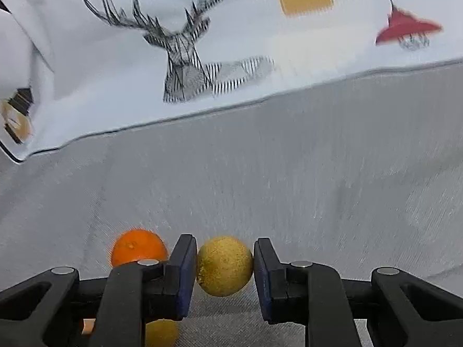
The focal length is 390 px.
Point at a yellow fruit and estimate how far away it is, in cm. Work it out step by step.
Position in the image: (225, 260)
Endpoints: (224, 235), (224, 296)
Span in the image = 296 - 235 = 61 px
Actual span ~ 2.2 cm
Distance from the camera = focal length * actual span / span in the image = 390 * 2.2 / 61 = 14.1 cm
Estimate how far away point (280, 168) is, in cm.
29.4
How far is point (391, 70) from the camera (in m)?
0.343
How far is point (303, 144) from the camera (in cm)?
30.5
